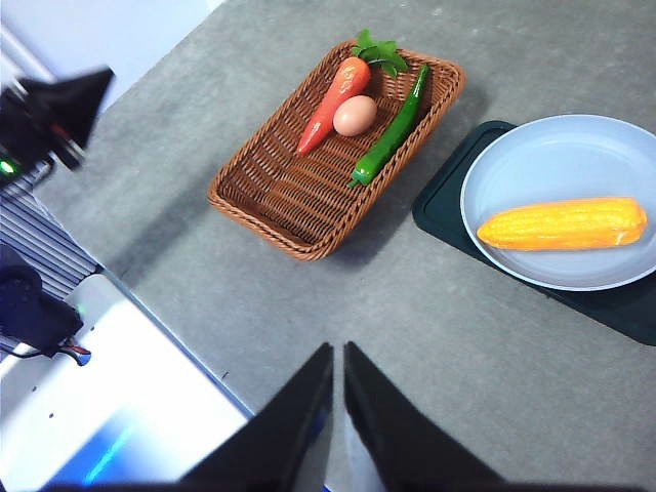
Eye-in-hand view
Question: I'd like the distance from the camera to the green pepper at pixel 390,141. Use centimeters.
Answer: Approx. 52.1 cm.

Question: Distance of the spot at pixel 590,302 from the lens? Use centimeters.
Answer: Approx. 40.4 cm.

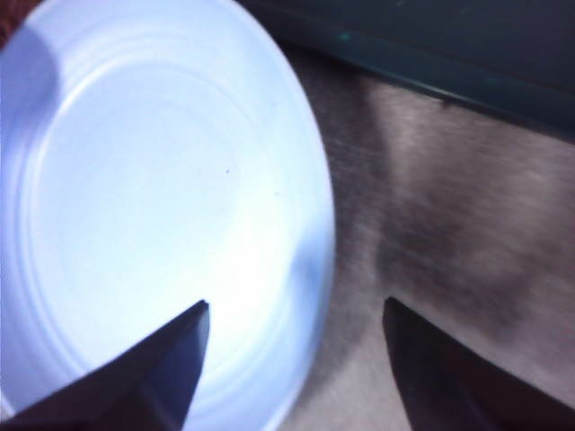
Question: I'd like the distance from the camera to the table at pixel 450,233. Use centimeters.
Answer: Approx. 12.4 cm.

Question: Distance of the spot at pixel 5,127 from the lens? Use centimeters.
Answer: Approx. 18.9 cm.

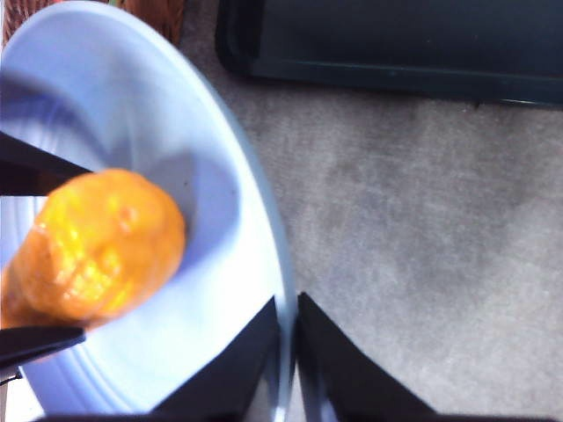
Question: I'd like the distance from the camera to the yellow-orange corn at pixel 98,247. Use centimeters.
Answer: Approx. 11.6 cm.

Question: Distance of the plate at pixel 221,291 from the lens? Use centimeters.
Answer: Approx. 13.7 cm.

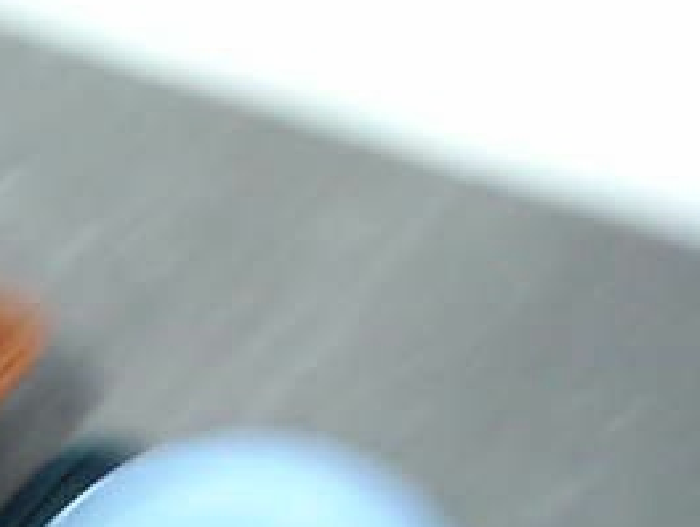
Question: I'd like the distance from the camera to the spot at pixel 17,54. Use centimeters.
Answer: Approx. 90.7 cm.

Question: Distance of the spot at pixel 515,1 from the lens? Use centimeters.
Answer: Approx. 77.0 cm.

